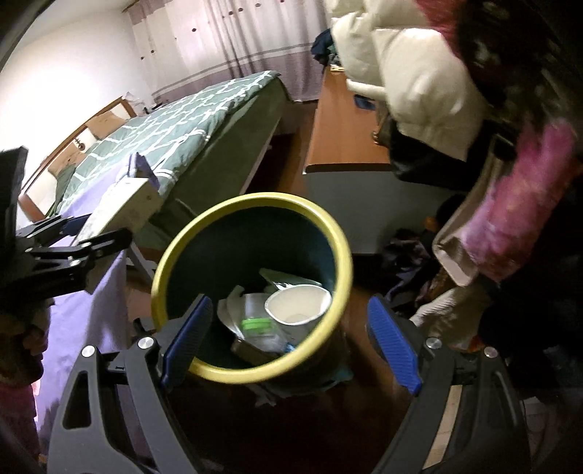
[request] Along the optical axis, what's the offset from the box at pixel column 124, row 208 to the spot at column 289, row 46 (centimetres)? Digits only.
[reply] 172.9
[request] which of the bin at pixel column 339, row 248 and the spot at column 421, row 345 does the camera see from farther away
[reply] bin at pixel column 339, row 248
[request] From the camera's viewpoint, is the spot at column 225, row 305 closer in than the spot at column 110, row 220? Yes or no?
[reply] no
